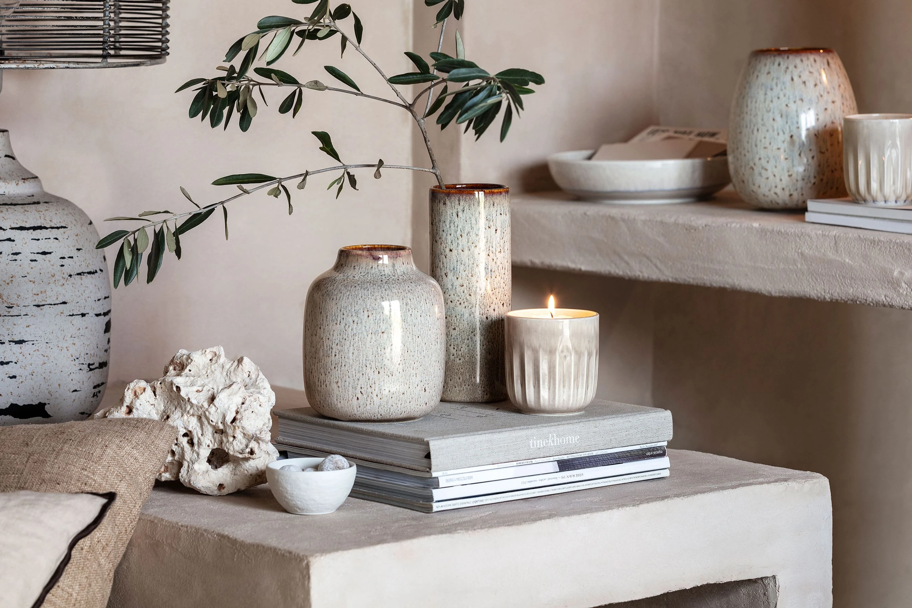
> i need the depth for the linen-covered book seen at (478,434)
Roughly 158.8 cm
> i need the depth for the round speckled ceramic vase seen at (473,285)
Roughly 171.8 cm
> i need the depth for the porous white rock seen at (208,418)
Roughly 165.1 cm
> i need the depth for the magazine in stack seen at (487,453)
Roughly 159.4 cm
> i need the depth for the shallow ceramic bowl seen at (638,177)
Roughly 218.8 cm
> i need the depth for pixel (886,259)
Roughly 188.8 cm
